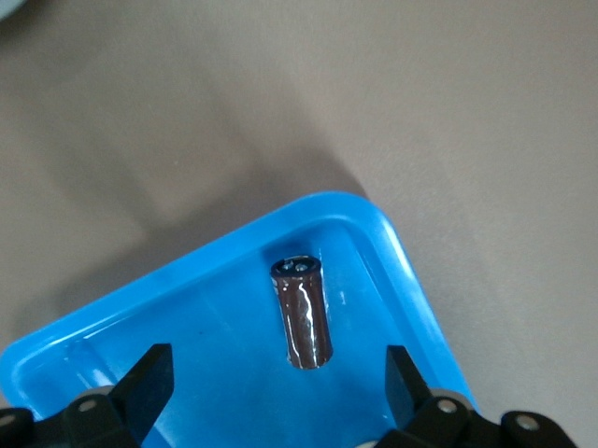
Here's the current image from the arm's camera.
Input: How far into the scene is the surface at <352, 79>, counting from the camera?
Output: Depth: 0.190 m.
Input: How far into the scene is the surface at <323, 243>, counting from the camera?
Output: Depth: 0.217 m.
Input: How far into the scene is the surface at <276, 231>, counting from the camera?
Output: Depth: 0.183 m.
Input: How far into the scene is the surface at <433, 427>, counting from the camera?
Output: Depth: 0.095 m.
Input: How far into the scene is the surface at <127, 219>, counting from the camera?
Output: Depth: 0.219 m.
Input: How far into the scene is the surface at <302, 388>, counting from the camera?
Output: Depth: 0.252 m.
